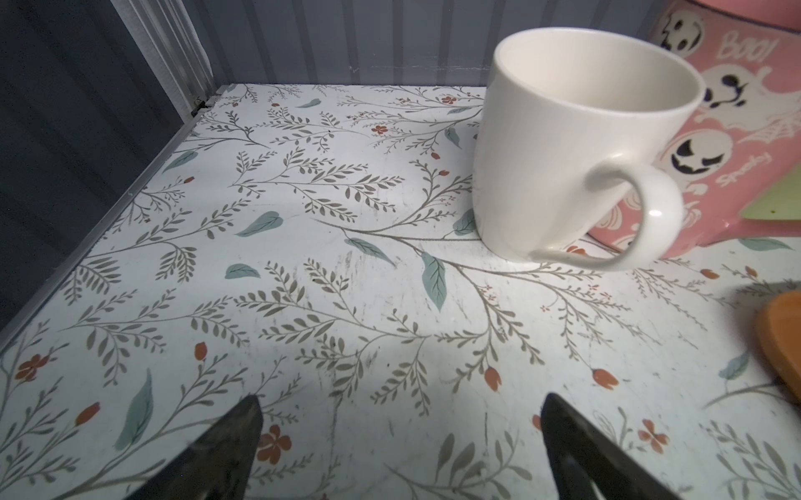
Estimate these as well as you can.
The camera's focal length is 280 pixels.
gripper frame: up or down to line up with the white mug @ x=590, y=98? The gripper should go up.
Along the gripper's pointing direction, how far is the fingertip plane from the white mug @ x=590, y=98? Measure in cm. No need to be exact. The white mug @ x=590, y=98 is 11 centimetres ahead.
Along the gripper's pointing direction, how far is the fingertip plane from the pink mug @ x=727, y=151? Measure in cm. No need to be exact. The pink mug @ x=727, y=151 is 7 centimetres ahead.
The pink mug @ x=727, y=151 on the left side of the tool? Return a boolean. False
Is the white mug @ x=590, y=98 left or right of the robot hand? Confirmed: right.
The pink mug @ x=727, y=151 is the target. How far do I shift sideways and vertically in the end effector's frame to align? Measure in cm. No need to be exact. Move the gripper 15 centimetres to the right and 7 centimetres up.
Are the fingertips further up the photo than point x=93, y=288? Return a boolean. False.
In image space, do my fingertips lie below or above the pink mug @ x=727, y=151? The fingertips appear below the pink mug @ x=727, y=151 in the camera image.
